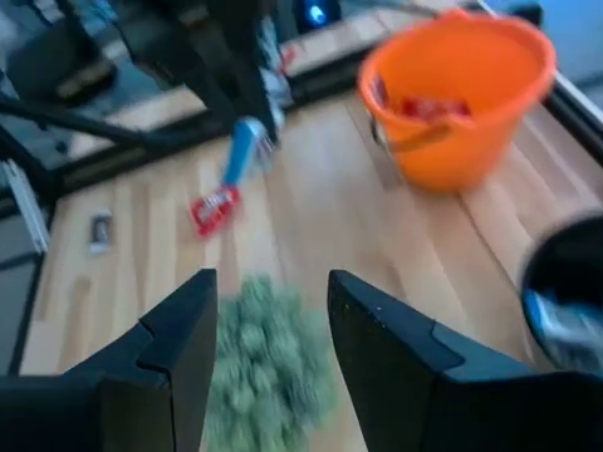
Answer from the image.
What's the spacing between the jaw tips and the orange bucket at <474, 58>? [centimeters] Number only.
45.0

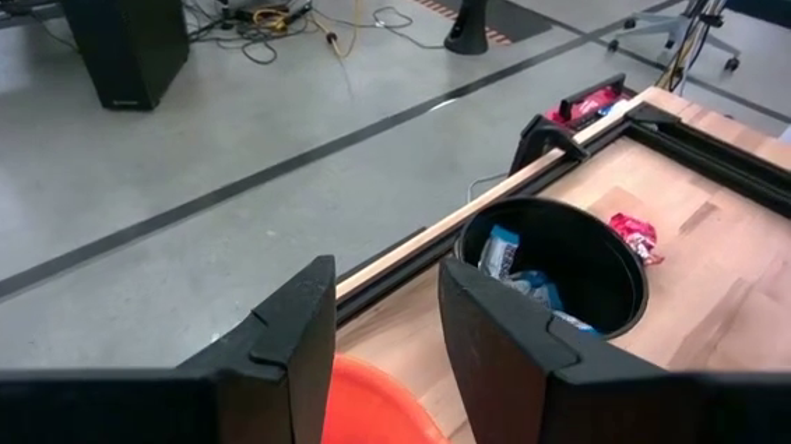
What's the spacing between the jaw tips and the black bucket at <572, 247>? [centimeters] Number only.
37.2

